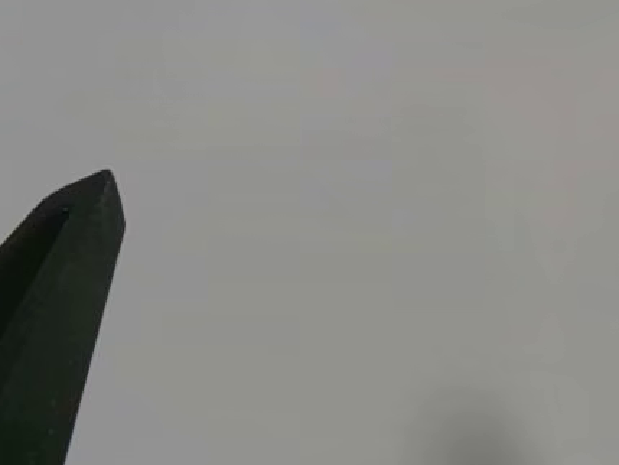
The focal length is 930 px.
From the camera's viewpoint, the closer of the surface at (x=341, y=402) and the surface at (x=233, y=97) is the surface at (x=341, y=402).
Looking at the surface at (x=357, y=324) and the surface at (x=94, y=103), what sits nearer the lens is the surface at (x=357, y=324).
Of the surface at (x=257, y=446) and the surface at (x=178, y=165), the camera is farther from the surface at (x=178, y=165).
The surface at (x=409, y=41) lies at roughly 30.4 cm from the camera.
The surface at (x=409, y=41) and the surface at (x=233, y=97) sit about 6.1 cm from each other.
